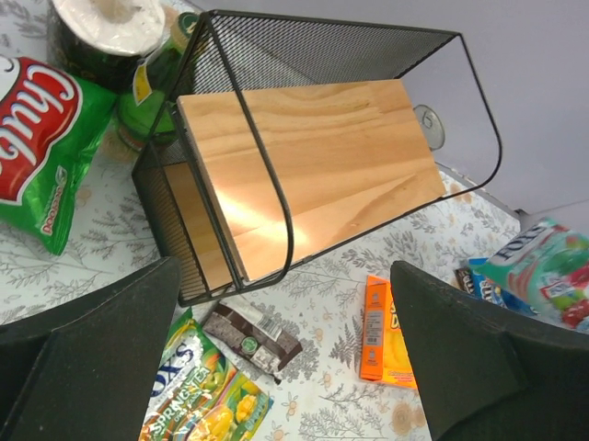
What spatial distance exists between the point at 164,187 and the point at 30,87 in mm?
133

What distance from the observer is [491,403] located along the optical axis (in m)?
0.07

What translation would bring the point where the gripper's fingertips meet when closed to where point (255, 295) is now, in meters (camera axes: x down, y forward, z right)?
(0.071, 0.299, -0.038)

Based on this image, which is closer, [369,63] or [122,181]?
[369,63]

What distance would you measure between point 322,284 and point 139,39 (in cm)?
36.3

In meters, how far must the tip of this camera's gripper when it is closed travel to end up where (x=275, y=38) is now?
0.17

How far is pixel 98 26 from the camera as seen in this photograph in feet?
1.02

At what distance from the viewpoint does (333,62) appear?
321 mm

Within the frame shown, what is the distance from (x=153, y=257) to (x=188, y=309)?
6.8 centimetres

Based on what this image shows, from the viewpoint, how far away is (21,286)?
1.070 ft

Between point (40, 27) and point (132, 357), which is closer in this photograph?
point (132, 357)

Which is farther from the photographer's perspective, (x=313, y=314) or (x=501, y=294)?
(x=501, y=294)

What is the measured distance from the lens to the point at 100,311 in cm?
8.9

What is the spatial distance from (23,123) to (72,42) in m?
0.09

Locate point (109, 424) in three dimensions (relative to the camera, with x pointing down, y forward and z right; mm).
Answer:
(53, 94, -47)

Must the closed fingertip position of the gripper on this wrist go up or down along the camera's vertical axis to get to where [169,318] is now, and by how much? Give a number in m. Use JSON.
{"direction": "down", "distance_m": 0.018}

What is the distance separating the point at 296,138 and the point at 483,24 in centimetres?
34.3

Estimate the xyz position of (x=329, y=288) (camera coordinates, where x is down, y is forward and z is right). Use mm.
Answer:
(93, 514, 61)

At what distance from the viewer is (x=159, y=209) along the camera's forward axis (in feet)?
1.19

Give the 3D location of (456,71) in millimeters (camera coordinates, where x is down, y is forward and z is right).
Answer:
(-232, 542, 257)

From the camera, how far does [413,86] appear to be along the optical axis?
1.919 ft

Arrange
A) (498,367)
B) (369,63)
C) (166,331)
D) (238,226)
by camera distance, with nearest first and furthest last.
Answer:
(498,367)
(166,331)
(238,226)
(369,63)

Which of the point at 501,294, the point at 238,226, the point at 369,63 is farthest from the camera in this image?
the point at 501,294

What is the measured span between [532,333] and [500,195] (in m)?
0.90

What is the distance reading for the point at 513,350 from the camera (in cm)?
6.8

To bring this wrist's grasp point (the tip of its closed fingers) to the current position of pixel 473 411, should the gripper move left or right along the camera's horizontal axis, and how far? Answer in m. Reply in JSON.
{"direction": "right", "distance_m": 0.045}

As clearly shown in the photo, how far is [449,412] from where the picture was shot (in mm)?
96
